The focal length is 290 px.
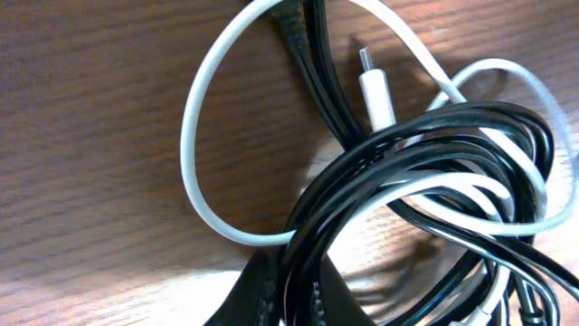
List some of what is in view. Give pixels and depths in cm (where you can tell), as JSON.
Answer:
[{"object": "white plug", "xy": [375, 91], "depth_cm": 8.2}, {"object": "white cord", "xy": [192, 136]}, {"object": "black cord", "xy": [434, 128]}, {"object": "black plug", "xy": [291, 28], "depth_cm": 7.7}]

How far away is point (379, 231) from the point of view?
10.9cm

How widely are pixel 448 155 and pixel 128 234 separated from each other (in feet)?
0.31

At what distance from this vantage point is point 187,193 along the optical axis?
0.272 ft

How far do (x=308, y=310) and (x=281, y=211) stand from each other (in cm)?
3.0

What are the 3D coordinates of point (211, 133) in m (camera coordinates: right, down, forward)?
(-0.023, -0.008, 0.082)

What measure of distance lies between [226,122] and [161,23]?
0.03m

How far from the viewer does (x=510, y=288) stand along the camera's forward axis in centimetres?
10.0

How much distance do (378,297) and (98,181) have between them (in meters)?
0.11

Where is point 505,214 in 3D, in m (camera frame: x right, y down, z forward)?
(0.066, 0.016, 0.090)

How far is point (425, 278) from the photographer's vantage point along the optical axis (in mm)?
122

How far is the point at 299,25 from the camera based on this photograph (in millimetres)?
78

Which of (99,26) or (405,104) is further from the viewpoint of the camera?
(405,104)

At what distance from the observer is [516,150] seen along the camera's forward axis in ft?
0.28

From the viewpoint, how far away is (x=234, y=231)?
8.9 cm

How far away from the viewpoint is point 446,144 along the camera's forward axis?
0.08 m
